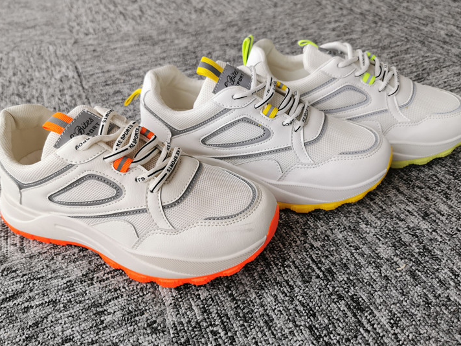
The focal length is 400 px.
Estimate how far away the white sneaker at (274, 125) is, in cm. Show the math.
Edges: (145, 75), (375, 188)
True span parallel to the image plane ≈ 26.2 cm
Span in pixels = √((375 − 145)² + (188 − 75)²) = 256 px
Distance = focal length × true span ÷ span in pixels = 400 × 26.2 ÷ 256 = 40.9 cm
